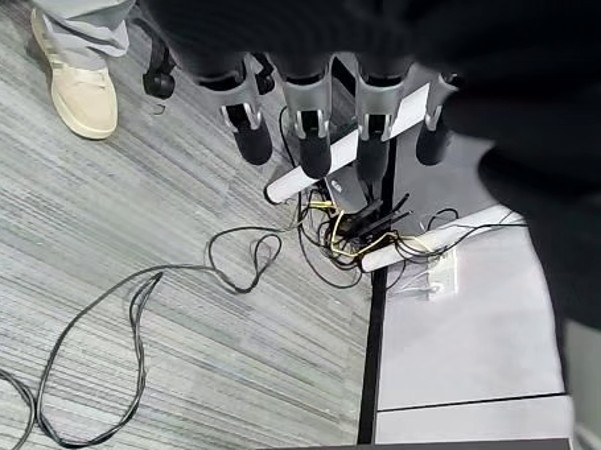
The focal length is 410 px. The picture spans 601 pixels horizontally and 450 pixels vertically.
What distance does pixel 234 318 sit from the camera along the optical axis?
83.0 cm

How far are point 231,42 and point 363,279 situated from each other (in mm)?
1101

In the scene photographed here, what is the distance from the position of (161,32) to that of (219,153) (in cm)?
87.1

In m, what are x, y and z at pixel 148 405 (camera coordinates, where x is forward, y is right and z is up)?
(0.675, -0.233, -0.281)

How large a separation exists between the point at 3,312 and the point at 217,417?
0.36 meters

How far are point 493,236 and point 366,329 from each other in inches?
16.07

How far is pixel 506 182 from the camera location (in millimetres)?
70

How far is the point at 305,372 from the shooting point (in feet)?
2.97

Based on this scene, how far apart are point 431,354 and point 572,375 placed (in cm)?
89.6

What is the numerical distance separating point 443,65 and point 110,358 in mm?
705

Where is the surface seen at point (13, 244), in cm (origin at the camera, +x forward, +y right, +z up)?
(62.7, -39.6, -2.8)

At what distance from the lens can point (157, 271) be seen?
2.479 feet

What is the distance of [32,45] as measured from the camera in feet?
2.42

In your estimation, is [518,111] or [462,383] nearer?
[518,111]

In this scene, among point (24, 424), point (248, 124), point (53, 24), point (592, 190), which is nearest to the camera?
point (592, 190)

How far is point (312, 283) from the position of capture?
39.67 inches

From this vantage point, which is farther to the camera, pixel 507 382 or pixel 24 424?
pixel 507 382

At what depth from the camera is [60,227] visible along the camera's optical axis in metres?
0.67

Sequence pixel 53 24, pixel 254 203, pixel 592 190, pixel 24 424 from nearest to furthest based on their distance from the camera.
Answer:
pixel 592 190 → pixel 24 424 → pixel 53 24 → pixel 254 203

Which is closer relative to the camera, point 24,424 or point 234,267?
point 24,424

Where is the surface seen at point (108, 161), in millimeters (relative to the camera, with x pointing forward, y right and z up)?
(761, -328, 109)

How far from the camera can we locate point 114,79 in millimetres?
819

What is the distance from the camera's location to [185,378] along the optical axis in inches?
28.64
